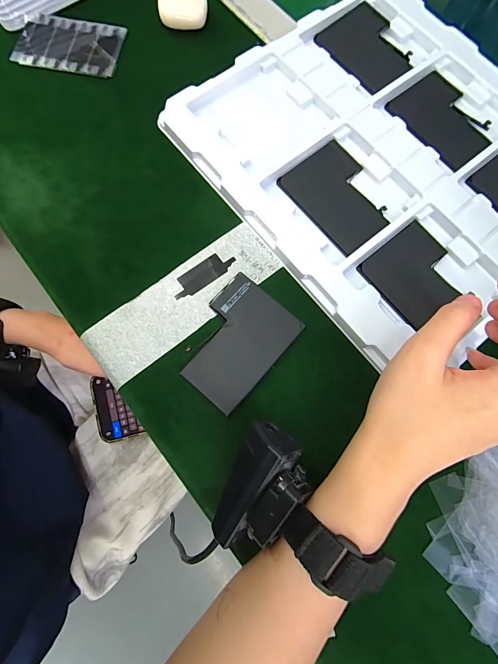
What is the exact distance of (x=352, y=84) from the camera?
0.301 metres

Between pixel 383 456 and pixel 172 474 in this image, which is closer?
pixel 383 456

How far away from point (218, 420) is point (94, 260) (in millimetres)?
164

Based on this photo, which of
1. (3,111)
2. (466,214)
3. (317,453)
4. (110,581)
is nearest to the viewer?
(317,453)

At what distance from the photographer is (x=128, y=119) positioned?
0.301 metres

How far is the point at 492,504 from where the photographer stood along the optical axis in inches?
8.83

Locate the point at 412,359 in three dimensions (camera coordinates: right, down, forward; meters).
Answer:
(0.085, 0.015, 0.167)

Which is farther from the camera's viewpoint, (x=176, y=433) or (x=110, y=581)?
(x=110, y=581)

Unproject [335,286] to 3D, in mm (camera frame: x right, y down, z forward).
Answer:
(68, -35, 250)

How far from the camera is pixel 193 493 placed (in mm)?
222

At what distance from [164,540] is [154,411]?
33.30 inches

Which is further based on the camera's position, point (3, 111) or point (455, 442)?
point (3, 111)

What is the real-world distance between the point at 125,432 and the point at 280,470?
0.245 metres

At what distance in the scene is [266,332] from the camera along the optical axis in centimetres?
24.6

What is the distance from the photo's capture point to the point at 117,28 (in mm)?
323

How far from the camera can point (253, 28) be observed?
33.1cm

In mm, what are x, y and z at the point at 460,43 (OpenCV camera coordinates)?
(208, -284, 316)

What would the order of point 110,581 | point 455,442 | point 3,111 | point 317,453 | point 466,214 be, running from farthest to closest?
point 110,581 > point 3,111 > point 466,214 > point 317,453 > point 455,442

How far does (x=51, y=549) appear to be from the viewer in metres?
0.282

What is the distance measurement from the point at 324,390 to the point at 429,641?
0.168 meters

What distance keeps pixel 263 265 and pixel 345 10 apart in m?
0.296

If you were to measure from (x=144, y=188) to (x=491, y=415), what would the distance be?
0.295 meters

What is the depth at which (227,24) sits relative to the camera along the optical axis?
1.105ft
